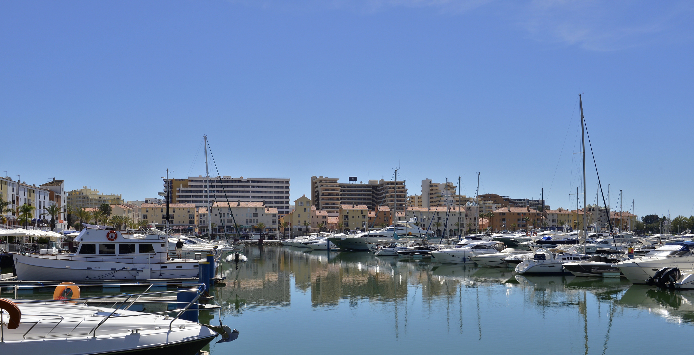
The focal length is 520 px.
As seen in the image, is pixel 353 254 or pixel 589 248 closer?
pixel 589 248

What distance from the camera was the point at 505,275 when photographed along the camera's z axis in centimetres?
4489

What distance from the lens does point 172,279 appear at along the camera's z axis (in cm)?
3133

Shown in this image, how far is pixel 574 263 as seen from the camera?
41.7m

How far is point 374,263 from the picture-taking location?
58.4 m

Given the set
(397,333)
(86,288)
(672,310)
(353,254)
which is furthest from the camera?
(353,254)

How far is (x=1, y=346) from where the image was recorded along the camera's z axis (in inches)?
485

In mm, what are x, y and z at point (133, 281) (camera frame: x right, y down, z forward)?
(-13975, 6792, 34007)

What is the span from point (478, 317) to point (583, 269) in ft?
63.2

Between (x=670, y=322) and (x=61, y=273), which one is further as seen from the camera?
(x=61, y=273)

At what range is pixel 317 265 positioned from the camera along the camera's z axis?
188 feet

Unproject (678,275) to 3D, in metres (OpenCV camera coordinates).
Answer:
(21.70, 6.42, 33.98)

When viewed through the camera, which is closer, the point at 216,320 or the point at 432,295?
the point at 216,320

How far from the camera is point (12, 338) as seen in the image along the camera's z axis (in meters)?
12.8

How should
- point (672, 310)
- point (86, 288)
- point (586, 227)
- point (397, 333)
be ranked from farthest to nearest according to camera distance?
point (586, 227)
point (86, 288)
point (672, 310)
point (397, 333)

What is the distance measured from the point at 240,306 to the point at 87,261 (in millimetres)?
12382

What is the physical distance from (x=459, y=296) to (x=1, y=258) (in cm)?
3873

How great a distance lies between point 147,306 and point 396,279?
22037 millimetres

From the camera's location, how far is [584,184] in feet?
153

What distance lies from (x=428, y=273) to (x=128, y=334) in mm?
36365

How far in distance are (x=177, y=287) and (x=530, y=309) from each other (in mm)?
21684

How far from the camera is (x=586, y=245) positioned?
192 ft

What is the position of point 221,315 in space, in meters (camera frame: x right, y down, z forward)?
(-6.27, 6.90, 26.01)
